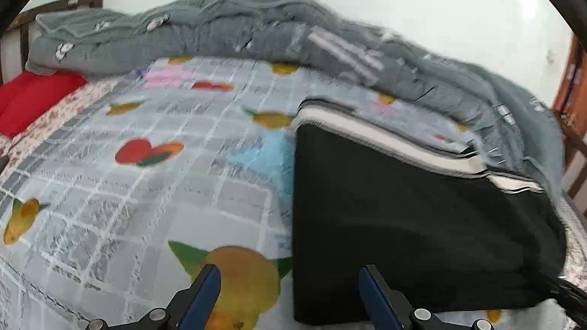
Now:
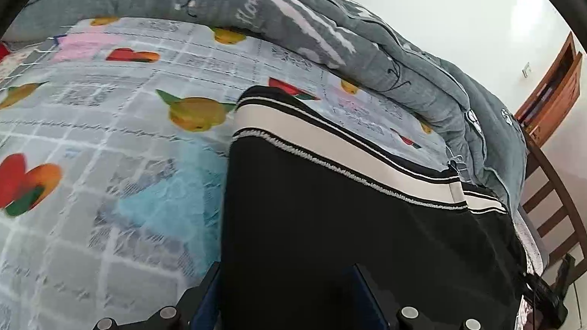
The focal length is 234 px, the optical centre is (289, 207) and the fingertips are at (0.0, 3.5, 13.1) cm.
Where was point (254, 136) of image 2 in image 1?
[309, 124]
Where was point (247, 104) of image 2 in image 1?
[303, 107]
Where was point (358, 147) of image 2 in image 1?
[384, 130]
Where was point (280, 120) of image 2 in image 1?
[327, 115]
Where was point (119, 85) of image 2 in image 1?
[212, 103]
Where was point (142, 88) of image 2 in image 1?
[229, 105]
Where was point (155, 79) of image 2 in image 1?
[237, 100]
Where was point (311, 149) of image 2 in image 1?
[349, 133]
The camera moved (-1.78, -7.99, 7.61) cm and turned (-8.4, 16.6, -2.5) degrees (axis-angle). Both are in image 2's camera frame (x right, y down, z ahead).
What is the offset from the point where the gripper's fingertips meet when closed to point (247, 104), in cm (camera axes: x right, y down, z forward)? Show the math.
In image 1: (303, 107)
Lens distortion: too large to triangulate
Estimated depth ≈ 15.7 cm
Right of the camera ≈ -3.1 cm
Down from the camera ≈ -7.6 cm
Offset = (right, down, depth) - fingertips = (-3.1, -7.6, 15.7) - (0.0, 3.5, 13.1) = (-3.1, -11.1, 2.6) cm
Between the fingers? no
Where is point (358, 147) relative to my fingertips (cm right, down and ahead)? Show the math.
In image 1: (384, 130)
Lens distortion: too large to triangulate
Estimated depth ≈ 18.8 cm
Right of the camera ≈ 5.9 cm
Down from the camera ≈ -5.2 cm
Offset = (right, down, depth) - fingertips = (5.9, -5.2, 18.8) - (0.0, 3.5, 13.1) = (5.9, -8.7, 5.7) cm
Between the fingers? no
